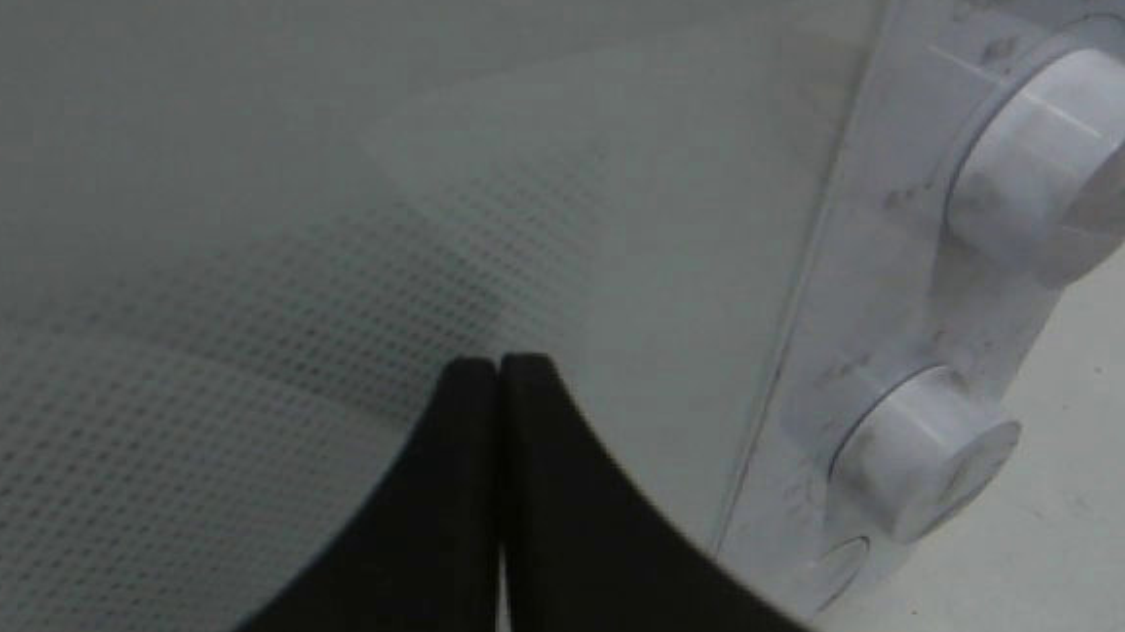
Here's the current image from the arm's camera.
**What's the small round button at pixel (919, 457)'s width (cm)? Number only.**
3.2

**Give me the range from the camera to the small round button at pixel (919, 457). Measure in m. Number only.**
0.188

